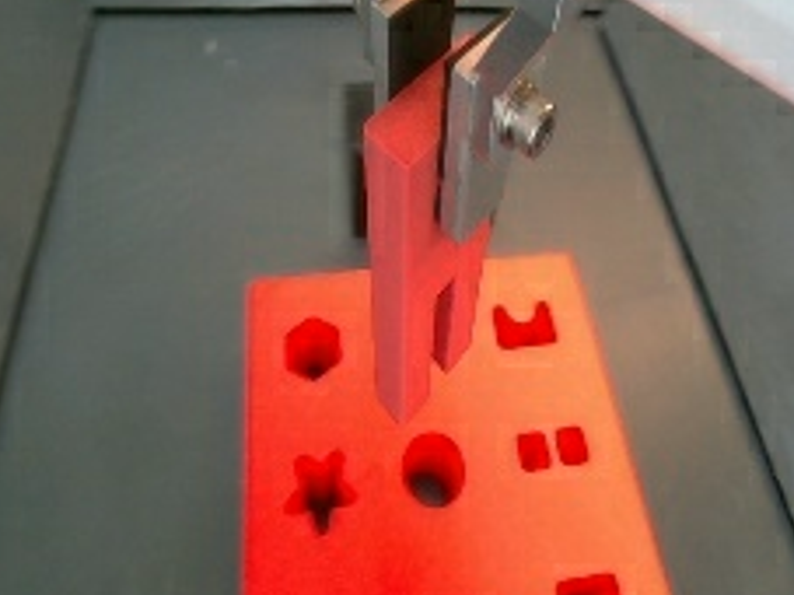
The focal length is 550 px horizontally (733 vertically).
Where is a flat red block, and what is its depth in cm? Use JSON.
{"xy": [494, 589], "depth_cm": 29.2}
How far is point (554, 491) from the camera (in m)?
0.319
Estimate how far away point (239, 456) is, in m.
0.364
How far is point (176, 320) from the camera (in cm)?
40.5
